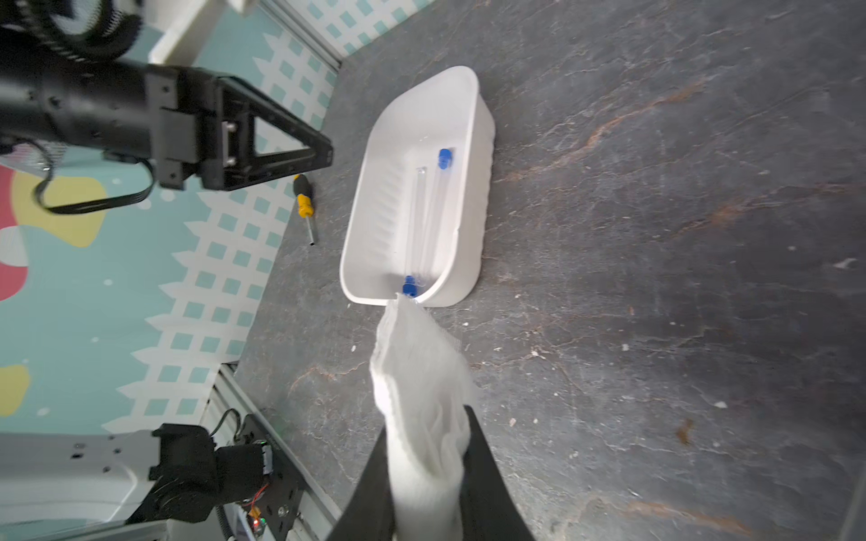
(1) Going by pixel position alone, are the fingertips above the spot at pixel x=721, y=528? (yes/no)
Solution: Yes
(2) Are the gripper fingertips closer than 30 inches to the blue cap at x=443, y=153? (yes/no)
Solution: Yes
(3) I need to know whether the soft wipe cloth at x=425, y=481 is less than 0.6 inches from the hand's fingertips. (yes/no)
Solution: No
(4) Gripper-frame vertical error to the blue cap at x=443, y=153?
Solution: 1.3 inches up
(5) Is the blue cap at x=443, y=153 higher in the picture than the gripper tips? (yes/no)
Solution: Yes
